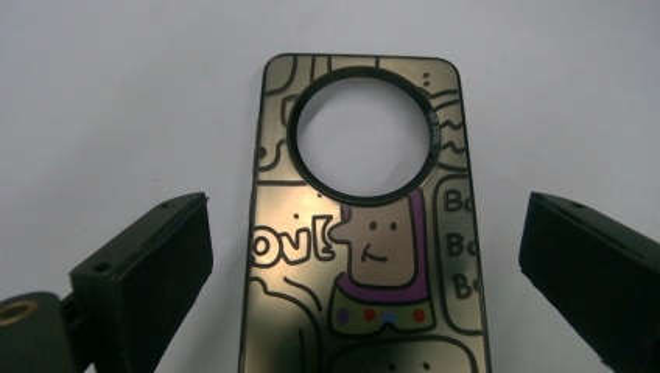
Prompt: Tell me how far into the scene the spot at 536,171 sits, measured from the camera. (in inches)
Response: It's roughly 5.3 inches from the lens.

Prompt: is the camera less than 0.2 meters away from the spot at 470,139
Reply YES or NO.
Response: YES

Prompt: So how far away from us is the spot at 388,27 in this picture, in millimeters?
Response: About 153 millimeters from the camera.

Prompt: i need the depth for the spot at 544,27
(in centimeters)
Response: Looks like 15.4 centimeters.

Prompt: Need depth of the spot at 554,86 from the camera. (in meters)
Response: Estimated at 0.146 meters.

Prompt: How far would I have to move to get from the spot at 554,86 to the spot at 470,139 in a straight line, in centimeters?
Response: That's roughly 4.7 centimeters.

